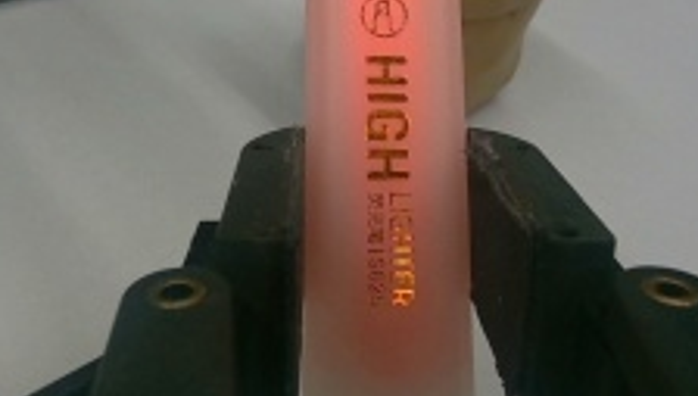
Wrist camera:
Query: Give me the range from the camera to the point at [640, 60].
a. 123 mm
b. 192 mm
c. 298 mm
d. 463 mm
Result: c
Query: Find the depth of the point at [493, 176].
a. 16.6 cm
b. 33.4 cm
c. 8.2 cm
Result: c
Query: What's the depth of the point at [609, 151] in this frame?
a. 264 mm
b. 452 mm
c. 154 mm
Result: a
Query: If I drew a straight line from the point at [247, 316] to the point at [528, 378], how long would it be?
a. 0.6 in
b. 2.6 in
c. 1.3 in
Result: c
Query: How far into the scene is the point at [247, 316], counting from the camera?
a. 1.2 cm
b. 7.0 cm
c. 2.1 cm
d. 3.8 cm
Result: b
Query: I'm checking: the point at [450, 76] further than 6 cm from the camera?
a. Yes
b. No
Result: a
